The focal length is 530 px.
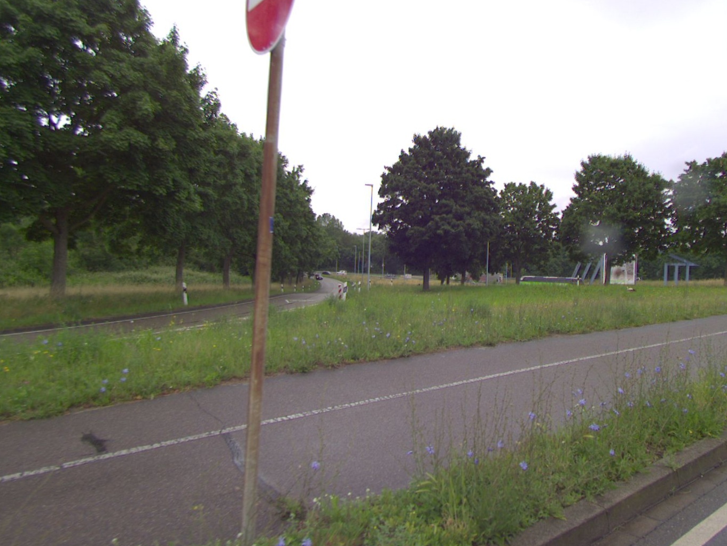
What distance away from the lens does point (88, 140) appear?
17.9 m

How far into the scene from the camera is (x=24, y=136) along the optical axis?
16905 millimetres

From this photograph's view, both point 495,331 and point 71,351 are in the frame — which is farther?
point 495,331

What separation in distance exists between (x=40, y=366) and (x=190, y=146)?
14925mm

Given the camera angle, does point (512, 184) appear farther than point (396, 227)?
Yes

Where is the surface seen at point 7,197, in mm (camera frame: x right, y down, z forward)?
(-11016, -2259, 17258)

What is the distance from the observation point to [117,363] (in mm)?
6741

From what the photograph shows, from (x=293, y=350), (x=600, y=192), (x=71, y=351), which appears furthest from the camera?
(x=600, y=192)

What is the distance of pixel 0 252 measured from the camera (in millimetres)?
55360

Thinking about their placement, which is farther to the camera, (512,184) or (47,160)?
(512,184)

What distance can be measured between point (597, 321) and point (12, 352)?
1063 centimetres

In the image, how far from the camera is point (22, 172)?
17753 mm

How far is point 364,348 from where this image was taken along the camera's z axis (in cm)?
763

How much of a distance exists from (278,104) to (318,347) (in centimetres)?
557

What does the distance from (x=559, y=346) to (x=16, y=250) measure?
200 ft

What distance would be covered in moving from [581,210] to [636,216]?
5.18m

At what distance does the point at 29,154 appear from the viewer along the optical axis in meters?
19.1

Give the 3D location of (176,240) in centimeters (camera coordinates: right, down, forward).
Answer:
(-955, -162, 2796)

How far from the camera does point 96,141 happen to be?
18.0 metres

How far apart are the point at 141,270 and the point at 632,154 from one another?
6575 centimetres

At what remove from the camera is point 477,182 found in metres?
47.8

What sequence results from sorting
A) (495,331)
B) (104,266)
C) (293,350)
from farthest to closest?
1. (104,266)
2. (495,331)
3. (293,350)

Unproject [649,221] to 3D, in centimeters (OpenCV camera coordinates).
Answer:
(2876, -496, 5149)
